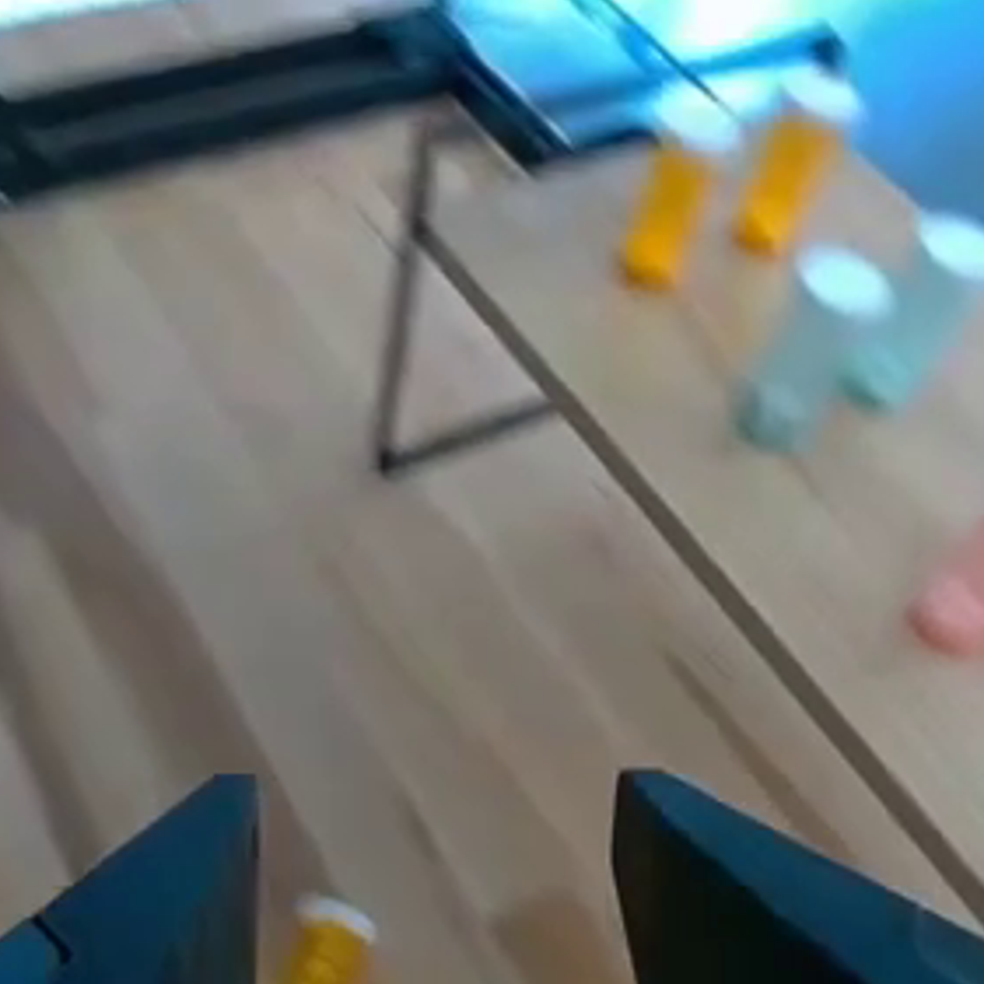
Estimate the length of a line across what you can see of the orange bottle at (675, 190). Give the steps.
Physical size ≈ 6.5 cm
Edges: (638, 285), (711, 103)
Apparent size = √((711 - 638)² + (285 - 103)²) = 196 px
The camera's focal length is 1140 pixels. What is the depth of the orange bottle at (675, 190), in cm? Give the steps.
Distance from the camera = focal length × physical size / apparent size = 1140 × 6.5 / 196 = 37.8 cm
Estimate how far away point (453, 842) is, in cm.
44.7
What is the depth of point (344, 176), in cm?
67.7
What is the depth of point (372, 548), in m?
0.525
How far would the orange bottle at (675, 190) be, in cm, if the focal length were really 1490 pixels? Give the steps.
Distance from the camera = focal length × physical size / apparent size = 1490 × 6.5 / 196 = 49.4 cm
